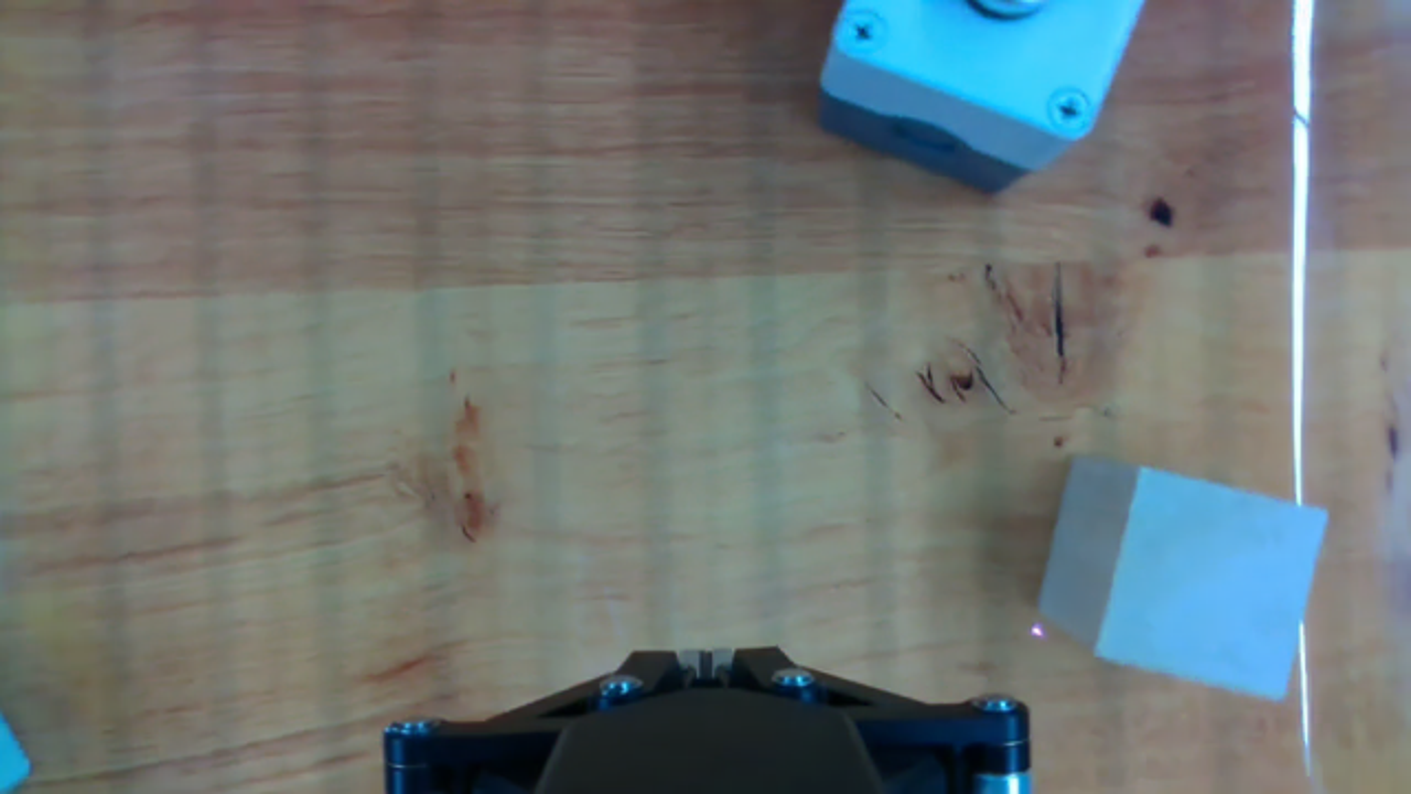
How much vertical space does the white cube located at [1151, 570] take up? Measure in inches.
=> 2.4
